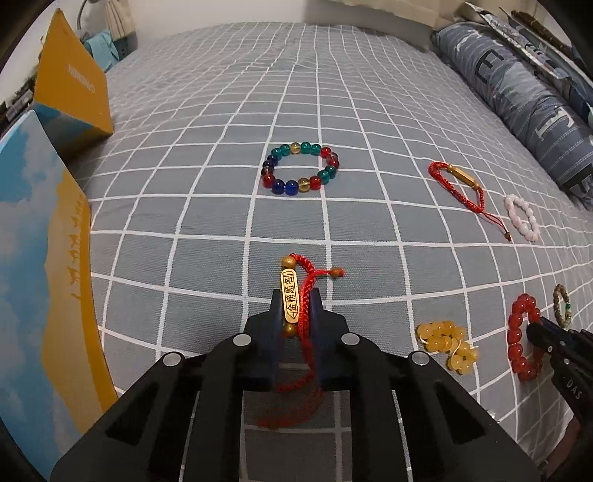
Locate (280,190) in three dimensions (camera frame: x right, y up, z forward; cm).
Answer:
(-1.1, 3.9, 16.1)

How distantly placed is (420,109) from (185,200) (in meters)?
0.397

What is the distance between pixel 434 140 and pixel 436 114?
0.146m

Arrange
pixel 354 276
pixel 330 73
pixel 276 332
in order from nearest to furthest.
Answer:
pixel 276 332 → pixel 354 276 → pixel 330 73

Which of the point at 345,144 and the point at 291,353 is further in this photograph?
the point at 345,144

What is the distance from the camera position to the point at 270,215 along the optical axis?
15.1 centimetres

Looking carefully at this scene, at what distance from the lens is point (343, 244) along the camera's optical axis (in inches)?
5.56

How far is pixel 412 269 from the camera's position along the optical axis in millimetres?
134

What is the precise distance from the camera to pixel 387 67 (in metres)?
0.462

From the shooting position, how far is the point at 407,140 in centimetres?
22.5

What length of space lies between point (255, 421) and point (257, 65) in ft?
1.853

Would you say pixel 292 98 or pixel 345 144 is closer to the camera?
pixel 345 144

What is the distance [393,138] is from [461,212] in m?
0.115

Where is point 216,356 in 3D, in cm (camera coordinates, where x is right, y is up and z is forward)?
(-2.6, -3.8, 6.7)

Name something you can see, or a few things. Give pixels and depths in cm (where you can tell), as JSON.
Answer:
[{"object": "grey checked bedspread", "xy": [208, 193], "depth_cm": 16.0}, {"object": "red cord bracelet", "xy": [304, 292]}]

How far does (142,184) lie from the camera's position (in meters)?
0.164

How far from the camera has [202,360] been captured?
0.232ft

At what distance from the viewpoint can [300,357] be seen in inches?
4.23
